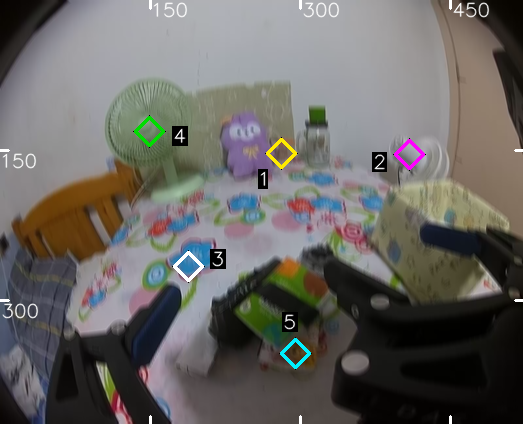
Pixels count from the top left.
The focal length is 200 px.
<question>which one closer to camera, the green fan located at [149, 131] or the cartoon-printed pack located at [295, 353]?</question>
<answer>The cartoon-printed pack.</answer>
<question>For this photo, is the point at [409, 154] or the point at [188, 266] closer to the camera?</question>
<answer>The point at [188, 266].</answer>
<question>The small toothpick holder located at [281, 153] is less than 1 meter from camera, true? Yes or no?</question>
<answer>Yes.</answer>
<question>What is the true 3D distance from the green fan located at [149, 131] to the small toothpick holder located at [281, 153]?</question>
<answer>0.401 meters.</answer>
